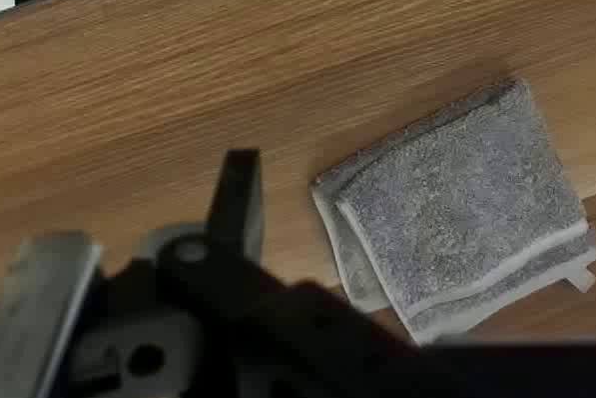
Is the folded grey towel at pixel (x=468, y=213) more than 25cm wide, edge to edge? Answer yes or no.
No.
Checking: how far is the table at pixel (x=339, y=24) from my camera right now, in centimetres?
Approximately 51.9cm.
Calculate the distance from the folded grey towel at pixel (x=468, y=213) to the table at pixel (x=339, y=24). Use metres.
Approximately 0.182m.
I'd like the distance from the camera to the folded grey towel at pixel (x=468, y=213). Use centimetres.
Approximately 57.1cm.
